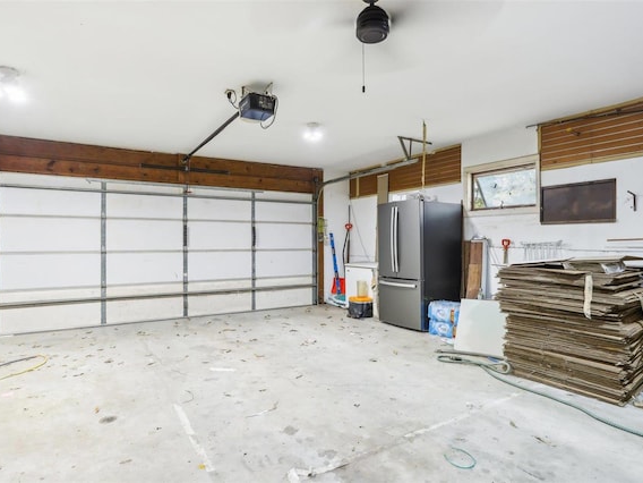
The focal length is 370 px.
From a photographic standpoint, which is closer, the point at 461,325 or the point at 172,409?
the point at 172,409

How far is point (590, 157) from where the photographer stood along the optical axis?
4452 millimetres

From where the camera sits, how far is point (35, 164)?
5560 mm

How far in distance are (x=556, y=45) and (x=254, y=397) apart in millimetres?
3766

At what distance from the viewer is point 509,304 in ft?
12.4

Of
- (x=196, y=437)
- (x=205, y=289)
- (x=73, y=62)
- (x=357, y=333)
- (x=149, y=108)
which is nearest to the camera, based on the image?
(x=196, y=437)

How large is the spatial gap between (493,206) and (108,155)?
20.0ft

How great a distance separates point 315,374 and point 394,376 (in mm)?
778

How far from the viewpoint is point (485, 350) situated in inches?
167

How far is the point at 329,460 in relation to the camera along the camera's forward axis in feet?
7.44

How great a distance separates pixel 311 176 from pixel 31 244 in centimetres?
500

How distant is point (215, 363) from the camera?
4.08 m

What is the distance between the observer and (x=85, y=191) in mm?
5865

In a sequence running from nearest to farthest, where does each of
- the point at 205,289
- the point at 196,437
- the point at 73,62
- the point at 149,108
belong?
the point at 196,437, the point at 73,62, the point at 149,108, the point at 205,289

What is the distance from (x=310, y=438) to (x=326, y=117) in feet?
11.8

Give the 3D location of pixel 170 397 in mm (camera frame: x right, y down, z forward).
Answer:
(-1303, 1342, 3199)

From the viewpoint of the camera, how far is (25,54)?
3.01m

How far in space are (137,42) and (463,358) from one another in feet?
14.1

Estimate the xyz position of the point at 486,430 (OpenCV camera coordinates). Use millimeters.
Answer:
(1149, 1316, 2623)

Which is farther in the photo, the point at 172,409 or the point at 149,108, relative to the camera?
the point at 149,108

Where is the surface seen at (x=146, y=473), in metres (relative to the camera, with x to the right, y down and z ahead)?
(-1.01, 1.34, 2.14)

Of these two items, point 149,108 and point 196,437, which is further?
point 149,108

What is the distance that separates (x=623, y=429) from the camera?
103 inches
